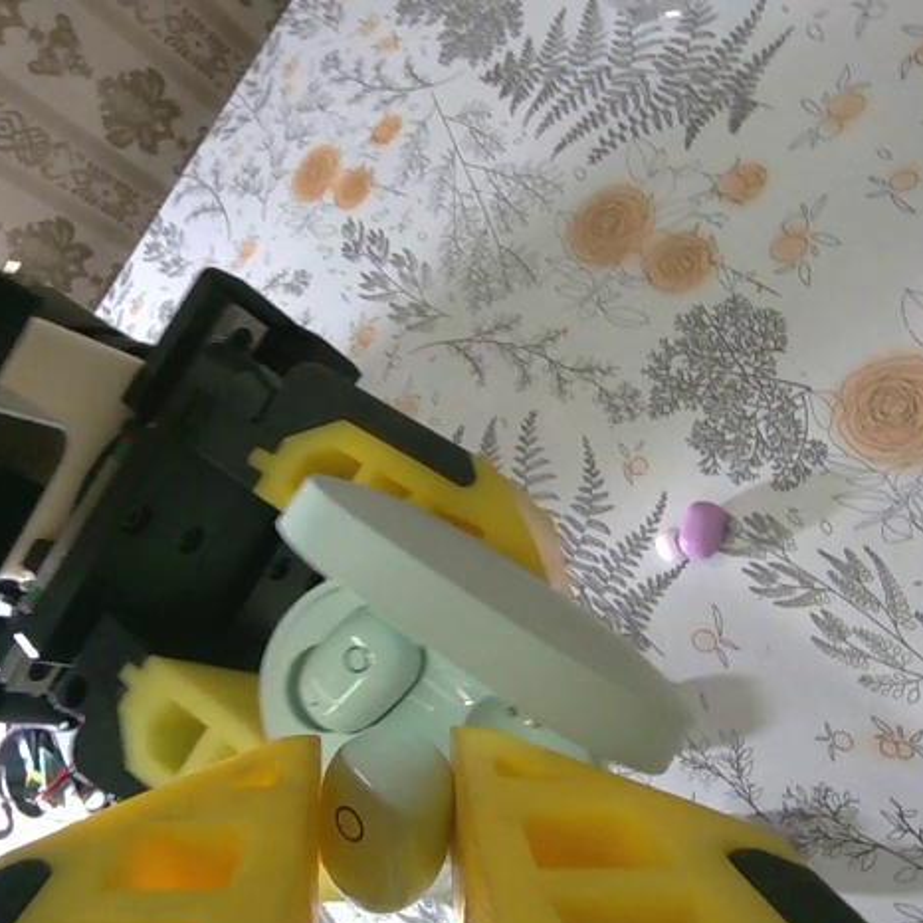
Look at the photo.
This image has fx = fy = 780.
The approach depth from the fingertips to the earbud at (x=363, y=668) is about 2.5 centimeters.
To line the gripper up with the earbud at (x=363, y=668), it needs to move 0.3 centimeters left.
